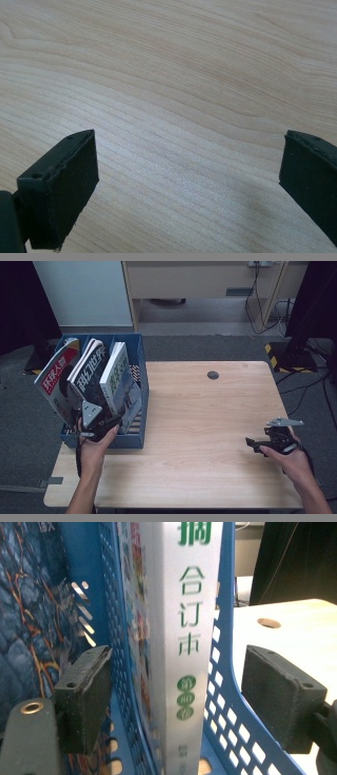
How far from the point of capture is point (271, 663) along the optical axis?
86 mm

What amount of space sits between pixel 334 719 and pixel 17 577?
0.15 m

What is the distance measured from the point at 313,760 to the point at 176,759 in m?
0.23

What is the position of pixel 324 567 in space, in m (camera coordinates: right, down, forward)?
(0.953, -0.493, 1.452)

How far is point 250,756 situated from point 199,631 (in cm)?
15.2

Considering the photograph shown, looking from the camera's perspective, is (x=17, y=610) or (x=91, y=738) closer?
(x=91, y=738)

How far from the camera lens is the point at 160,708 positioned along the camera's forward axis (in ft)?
0.24

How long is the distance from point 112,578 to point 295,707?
0.15 metres

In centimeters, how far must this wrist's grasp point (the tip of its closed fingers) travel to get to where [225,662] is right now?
9.3

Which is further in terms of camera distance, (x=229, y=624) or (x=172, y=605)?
(x=229, y=624)

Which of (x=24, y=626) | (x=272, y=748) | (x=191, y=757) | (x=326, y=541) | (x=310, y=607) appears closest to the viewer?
(x=191, y=757)

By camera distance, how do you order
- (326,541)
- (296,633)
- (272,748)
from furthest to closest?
(326,541)
(296,633)
(272,748)

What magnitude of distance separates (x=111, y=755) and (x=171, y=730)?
16.8 centimetres

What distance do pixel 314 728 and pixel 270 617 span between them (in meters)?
0.50

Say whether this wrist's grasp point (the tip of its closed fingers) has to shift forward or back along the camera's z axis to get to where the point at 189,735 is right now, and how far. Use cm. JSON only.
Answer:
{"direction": "back", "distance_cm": 2.4}

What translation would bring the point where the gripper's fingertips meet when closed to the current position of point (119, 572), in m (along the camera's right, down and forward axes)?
(-0.031, -0.052, 0.021)

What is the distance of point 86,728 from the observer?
0.07m

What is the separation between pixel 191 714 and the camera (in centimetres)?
8.6

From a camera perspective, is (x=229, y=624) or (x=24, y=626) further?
(x=229, y=624)

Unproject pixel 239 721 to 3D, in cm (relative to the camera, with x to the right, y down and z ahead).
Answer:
(5.7, 5.9, 18.7)

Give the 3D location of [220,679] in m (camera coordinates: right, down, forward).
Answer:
(0.047, 0.028, 0.212)

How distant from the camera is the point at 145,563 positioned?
0.07 meters

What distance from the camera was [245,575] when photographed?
1778 mm

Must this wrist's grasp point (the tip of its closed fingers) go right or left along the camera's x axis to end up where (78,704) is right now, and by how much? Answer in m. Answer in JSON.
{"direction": "left", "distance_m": 0.028}

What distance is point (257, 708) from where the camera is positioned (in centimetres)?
9.4

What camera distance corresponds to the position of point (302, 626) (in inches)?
19.73

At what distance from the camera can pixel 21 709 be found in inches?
2.38
